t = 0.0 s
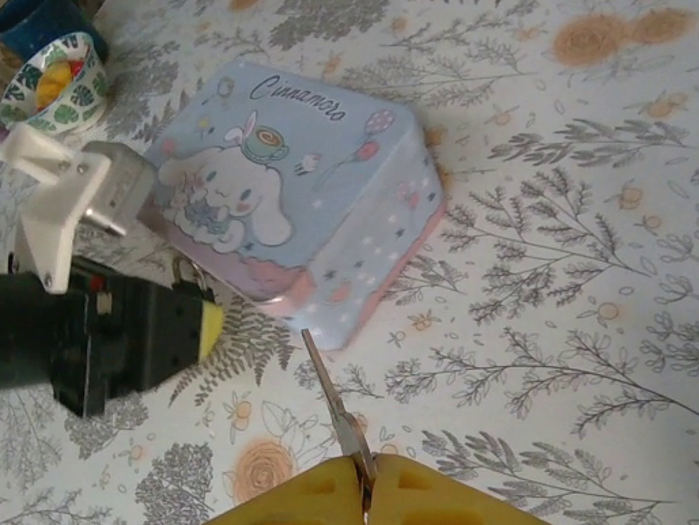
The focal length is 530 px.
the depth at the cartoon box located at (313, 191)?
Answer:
The camera is 0.276 metres from the cartoon box located at (313, 191).
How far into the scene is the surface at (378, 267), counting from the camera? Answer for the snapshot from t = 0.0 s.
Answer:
Its depth is about 0.298 metres.
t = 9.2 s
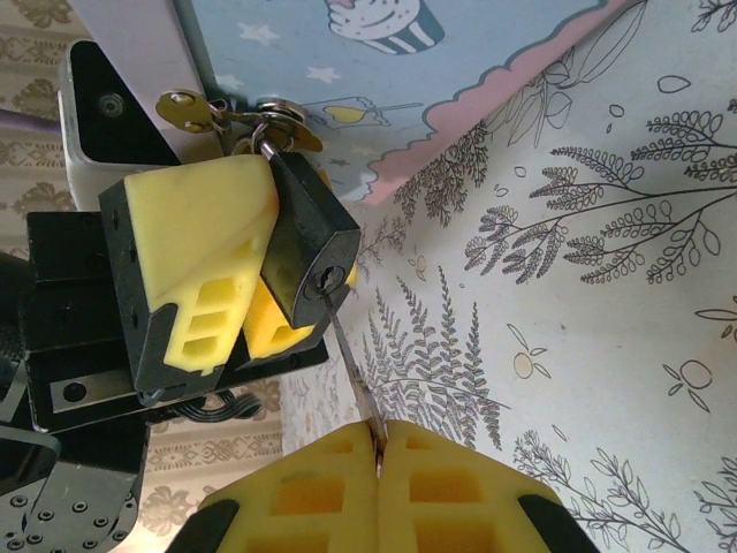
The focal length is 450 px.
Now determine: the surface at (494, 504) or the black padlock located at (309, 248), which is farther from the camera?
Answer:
That's the black padlock located at (309, 248).
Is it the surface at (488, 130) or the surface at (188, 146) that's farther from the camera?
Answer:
The surface at (488, 130) is deeper.
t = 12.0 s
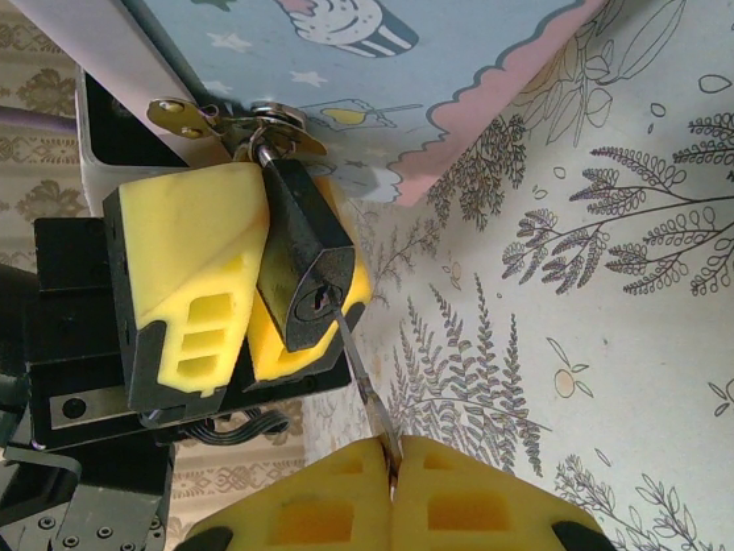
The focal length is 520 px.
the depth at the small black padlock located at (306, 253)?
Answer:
Roughly 0.099 metres.
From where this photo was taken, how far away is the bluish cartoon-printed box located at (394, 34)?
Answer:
Looks like 0.074 metres.
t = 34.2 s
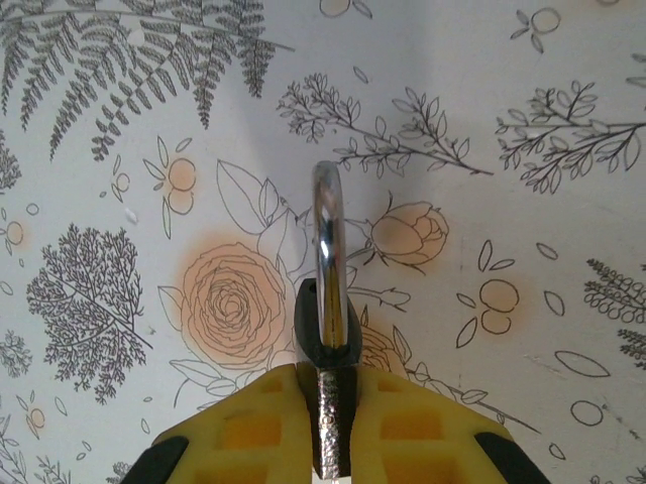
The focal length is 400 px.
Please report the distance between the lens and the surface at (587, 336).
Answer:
That's 0.089 metres.
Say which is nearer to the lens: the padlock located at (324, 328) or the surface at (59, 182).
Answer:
It looks like the padlock located at (324, 328) is nearer.
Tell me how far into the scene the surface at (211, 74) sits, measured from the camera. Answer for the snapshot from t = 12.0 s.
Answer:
Its depth is about 0.091 metres.
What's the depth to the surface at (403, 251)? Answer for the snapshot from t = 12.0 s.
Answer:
The camera is 0.262 metres from the surface at (403, 251).
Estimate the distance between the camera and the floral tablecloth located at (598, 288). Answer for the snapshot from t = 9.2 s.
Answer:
Roughly 0.108 metres.
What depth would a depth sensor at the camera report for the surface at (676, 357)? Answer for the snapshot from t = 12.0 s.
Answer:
Roughly 0.104 metres from the viewpoint.
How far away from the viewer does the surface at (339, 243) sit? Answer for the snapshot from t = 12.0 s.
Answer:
Close to 0.098 metres.
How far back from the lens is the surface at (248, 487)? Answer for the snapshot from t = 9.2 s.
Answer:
Estimated at 0.067 metres.
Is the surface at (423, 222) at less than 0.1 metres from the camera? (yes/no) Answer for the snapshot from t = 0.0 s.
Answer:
No
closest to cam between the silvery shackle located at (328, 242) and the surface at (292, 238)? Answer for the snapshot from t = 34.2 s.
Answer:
The silvery shackle located at (328, 242), by the look of it.
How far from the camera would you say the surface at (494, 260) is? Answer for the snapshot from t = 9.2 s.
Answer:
That's 0.147 metres.
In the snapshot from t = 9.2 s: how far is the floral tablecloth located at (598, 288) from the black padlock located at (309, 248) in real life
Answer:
Approximately 0.070 metres.
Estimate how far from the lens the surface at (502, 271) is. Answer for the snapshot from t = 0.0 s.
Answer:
0.293 metres or so.
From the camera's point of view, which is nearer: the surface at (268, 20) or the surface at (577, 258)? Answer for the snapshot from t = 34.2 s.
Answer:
Going with the surface at (577, 258).
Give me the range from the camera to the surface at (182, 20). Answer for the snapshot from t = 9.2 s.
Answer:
Roughly 0.074 metres.
